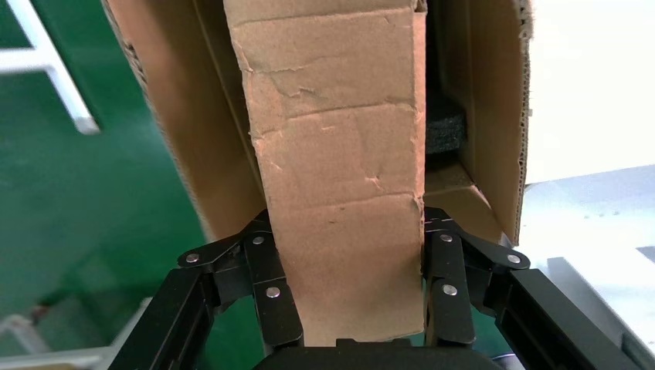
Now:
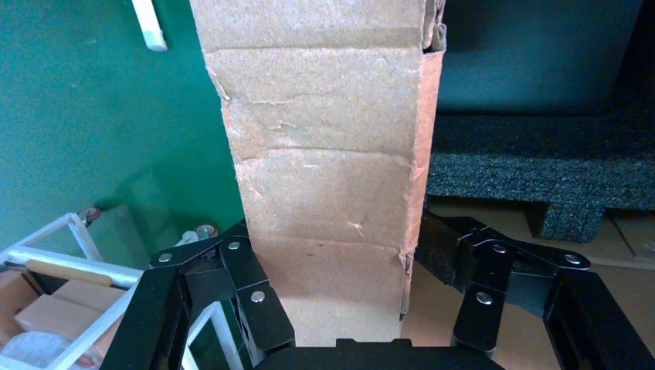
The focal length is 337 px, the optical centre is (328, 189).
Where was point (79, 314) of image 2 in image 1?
out of view
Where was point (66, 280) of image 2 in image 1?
out of view
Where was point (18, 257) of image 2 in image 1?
out of view
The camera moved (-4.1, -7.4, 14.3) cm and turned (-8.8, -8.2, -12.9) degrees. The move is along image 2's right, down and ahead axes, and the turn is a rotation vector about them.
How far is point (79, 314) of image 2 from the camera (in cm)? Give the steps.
Match in image 1: out of view, so can't triangulate
Estimated depth: about 117.5 cm
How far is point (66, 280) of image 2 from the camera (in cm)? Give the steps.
Match in image 1: out of view, so can't triangulate
Estimated depth: about 138.1 cm
